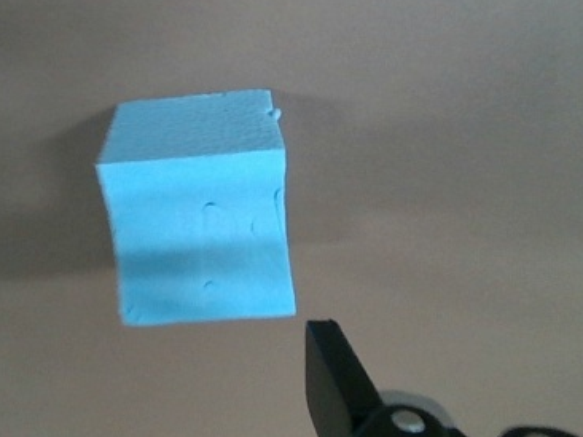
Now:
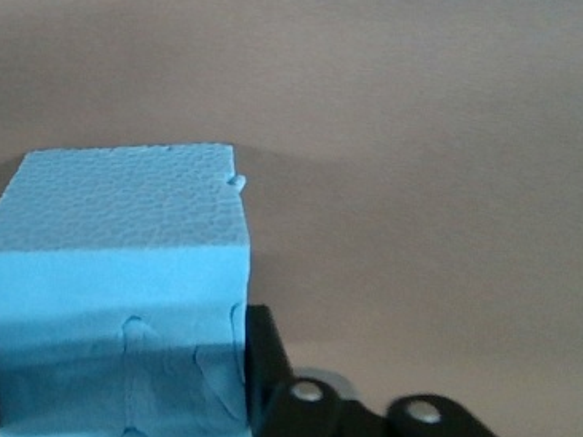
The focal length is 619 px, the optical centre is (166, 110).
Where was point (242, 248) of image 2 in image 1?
[280, 155]
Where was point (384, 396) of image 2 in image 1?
[388, 284]
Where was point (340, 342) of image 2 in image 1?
[353, 242]
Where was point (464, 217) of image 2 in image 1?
[445, 144]
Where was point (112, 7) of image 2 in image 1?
out of view
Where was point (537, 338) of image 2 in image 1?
[505, 237]
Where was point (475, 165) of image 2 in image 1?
[452, 103]
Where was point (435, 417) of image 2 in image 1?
on the gripper
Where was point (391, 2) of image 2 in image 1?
out of view
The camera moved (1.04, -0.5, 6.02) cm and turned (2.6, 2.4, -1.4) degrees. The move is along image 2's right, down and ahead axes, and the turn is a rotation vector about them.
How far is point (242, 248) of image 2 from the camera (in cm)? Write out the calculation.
Same point in image 1: (280, 155)
Lens distortion: small
Corrected for the turn = (280, 155) rotated by (-2.6, -2.4, 1.4) degrees = (252, 185)
Disparity in y = 185 − 248 = -63 px
Pixels from centre = 185 − 110 = 75 px
Depth = (focal length × move down − pixels from centre × move ahead) ÷ disparity = (619 × (-0.5) − 75 × 6.02) ÷ (-63) = (-309.5 − 451.5) ÷ (-63) = -761 ÷ (-63) = 12.1 cm
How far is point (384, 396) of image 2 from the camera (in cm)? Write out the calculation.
Same point in image 1: (388, 284)
Lens distortion: small
Corrected for the turn = (388, 284) rotated by (-2.6, -2.4, 1.4) degrees = (357, 317)
Disparity in y = 317 − 396 = -79 px
Pixels from centre = 317 − 110 = 207 px
Depth = (focal length × move down − pixels from centre × move ahead) ÷ disparity = (619 × (-0.5) − 207 × 6.02) ÷ (-79) = (-309.5 − 1246.14) ÷ (-79) = -1555.64 ÷ (-79) = 19.7 cm
